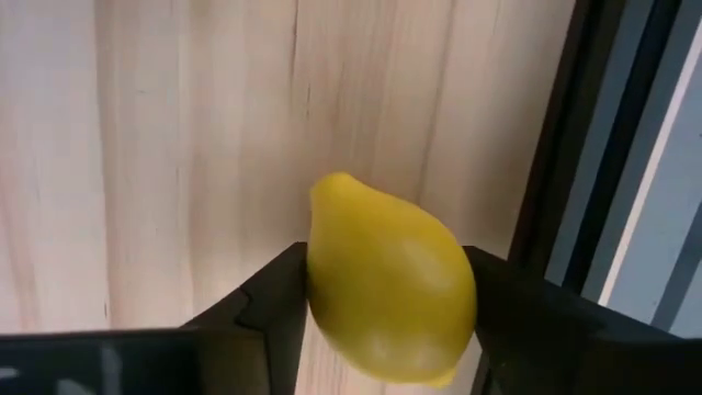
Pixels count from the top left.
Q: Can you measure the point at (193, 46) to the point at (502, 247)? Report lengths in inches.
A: Around 4.5 inches, point to point.
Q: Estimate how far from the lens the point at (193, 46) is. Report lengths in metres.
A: It's roughly 0.101 metres from the lens.
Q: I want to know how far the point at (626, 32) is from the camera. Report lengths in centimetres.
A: 9.0 centimetres from the camera.
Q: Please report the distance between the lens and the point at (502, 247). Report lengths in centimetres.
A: The depth is 12.2 centimetres.
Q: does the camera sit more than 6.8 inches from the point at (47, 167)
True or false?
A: false
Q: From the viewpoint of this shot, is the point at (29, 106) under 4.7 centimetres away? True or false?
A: false
